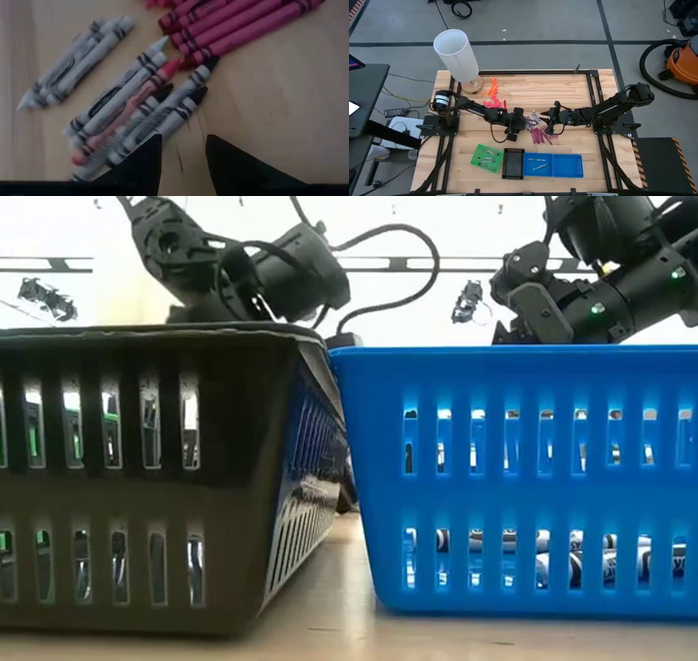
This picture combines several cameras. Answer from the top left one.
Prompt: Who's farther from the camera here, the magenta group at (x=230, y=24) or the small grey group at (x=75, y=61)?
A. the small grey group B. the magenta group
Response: A

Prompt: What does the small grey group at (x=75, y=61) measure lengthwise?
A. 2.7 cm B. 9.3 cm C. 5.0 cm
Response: B

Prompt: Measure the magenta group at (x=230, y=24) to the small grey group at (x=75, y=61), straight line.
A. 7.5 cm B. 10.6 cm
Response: B

